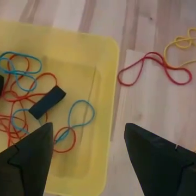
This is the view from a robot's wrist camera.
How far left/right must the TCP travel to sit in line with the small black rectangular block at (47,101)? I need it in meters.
0.05 m left
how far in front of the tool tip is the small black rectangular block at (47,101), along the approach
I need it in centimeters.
13 cm
